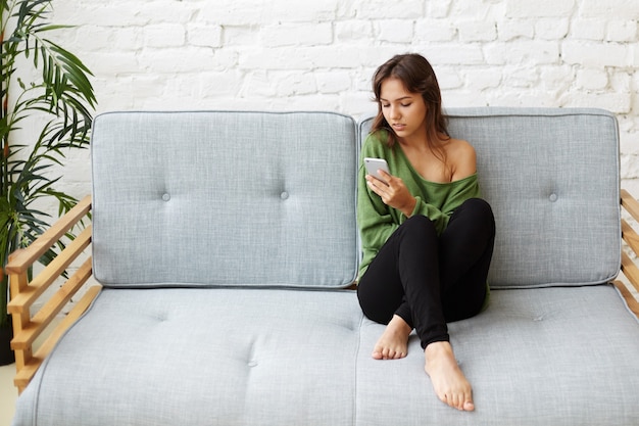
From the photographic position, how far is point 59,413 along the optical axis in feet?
5.77

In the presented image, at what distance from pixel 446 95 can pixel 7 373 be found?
69.8 inches

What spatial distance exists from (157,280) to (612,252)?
1301 millimetres

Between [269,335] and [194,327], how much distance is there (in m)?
0.20

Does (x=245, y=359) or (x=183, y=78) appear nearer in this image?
(x=245, y=359)

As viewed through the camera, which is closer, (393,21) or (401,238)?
(401,238)

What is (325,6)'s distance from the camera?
269cm

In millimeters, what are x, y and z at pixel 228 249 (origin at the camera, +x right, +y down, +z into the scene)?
(-262, 105, 2271)

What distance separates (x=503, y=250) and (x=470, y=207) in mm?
320

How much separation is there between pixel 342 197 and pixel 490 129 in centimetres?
47

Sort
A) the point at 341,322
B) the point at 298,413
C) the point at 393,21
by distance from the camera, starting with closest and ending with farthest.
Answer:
the point at 298,413, the point at 341,322, the point at 393,21

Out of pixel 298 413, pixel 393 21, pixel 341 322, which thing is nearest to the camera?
pixel 298 413

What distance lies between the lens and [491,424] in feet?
5.57

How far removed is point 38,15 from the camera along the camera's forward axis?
2465mm

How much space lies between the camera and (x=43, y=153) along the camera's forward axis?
8.73ft

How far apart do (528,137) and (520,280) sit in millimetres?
410

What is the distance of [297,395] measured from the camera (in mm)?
1750

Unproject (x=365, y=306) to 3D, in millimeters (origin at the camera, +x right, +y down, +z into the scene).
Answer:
(122, 247, 2086)

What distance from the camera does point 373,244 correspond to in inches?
85.4

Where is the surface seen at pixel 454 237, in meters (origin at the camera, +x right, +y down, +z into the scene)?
(0.34, 0.06, 1.97)

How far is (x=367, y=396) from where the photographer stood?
1736 millimetres

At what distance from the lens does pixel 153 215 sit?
228 cm

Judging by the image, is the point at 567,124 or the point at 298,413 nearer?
the point at 298,413
